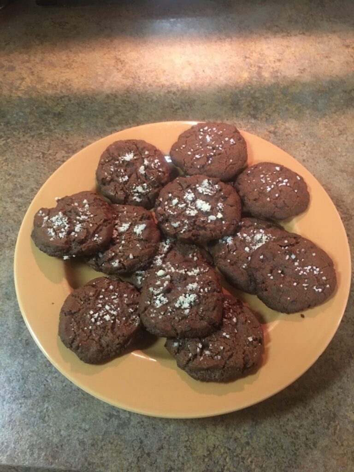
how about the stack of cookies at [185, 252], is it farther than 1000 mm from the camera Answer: no
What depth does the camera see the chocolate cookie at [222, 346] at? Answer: Roughly 440 mm from the viewpoint.
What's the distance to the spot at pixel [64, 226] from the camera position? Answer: Roughly 463 mm from the viewpoint.
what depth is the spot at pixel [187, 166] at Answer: Its depth is about 497 mm.
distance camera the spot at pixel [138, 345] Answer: Around 467 mm.
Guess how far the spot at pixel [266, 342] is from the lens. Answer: Close to 458 mm.
